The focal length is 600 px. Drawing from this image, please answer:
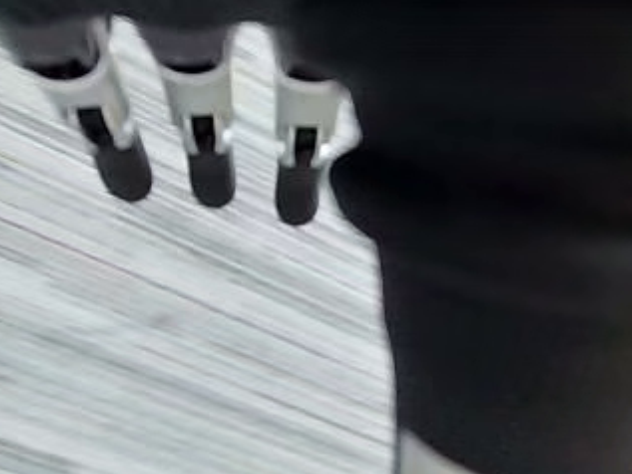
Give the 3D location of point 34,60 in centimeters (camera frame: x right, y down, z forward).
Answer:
(-5.2, -3.2, 11.2)

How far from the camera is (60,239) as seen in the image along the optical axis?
54.4 cm

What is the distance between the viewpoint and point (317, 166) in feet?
0.57

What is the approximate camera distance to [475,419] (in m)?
0.06

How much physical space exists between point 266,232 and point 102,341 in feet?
0.65

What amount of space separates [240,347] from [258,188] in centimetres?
16.6

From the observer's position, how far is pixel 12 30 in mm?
91

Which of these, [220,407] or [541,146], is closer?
[541,146]

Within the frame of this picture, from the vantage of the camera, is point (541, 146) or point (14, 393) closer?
point (541, 146)

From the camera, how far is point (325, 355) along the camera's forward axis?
628 millimetres

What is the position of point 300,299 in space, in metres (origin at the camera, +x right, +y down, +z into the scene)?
(-0.018, 0.067, 0.628)

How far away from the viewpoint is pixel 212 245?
0.60 metres

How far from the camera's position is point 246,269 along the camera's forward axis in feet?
2.00

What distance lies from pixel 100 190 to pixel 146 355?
0.16 meters

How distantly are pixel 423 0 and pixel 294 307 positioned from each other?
22.87 inches

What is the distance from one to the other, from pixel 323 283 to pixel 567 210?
23.37 inches

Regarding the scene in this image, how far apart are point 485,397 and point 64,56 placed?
0.09 metres

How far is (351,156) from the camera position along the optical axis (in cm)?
6.4

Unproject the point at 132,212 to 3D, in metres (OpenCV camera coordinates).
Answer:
(-0.177, -0.023, 0.575)

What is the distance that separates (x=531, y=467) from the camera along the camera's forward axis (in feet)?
0.20

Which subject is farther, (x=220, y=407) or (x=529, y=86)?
(x=220, y=407)
